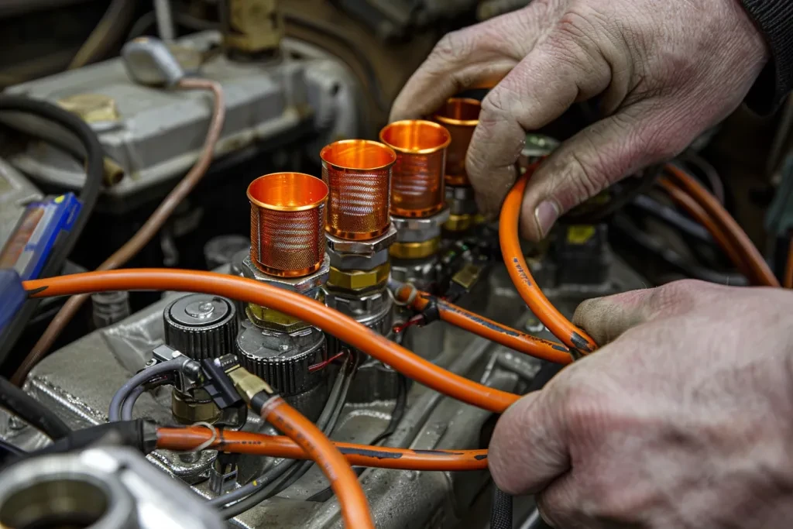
> Verify: width of the copper anodized cylinder at (287, 224) > 6.9 centimetres?
(A) Yes
(B) No
B
> Verify: width of the orange wire loop at (289, 307) > 2 centimetres?
(A) Yes
(B) No
B
> Estimate depth: the grey wire at (289, 466).
(A) 80 centimetres
(B) 21 centimetres
(C) 11 centimetres
(D) 41 centimetres
D
> what length is the copper anodized cylinder at (287, 224)
(A) 4 centimetres
(B) 2 centimetres
A
